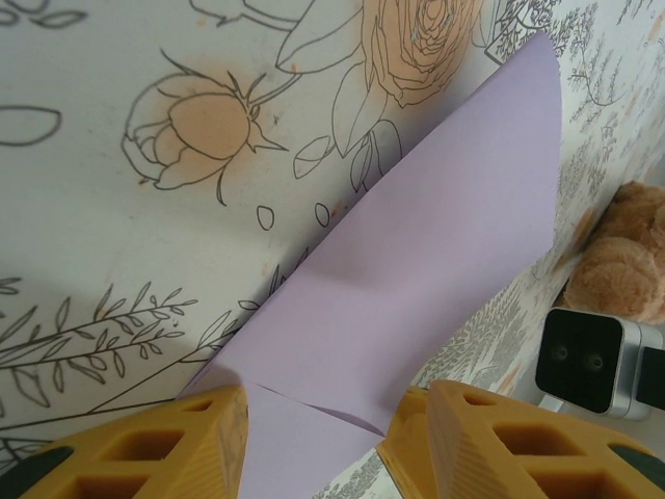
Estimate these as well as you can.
**Between the paper at (416,270) and the surface at (177,219), what's closest to the camera?**
surface at (177,219)

**Compute the depth of the surface at (624,358) in camera coordinates. (Unit: inches)**
7

**Can you measure the surface at (529,151) to the surface at (177,219)? (Unit: inches)**
4

**Which lies at the greater depth: the surface at (130,316) or the surface at (613,258)?**
surface at (613,258)

**how far is the surface at (130,316) from the surface at (330,17) in real life
(Unit: inches)**
2

**For this image, determine the depth of the surface at (196,253). (Unit: inches)**
3

**Quick one: the surface at (529,151) or the surface at (330,17), which is farther out from the camera?**
surface at (529,151)

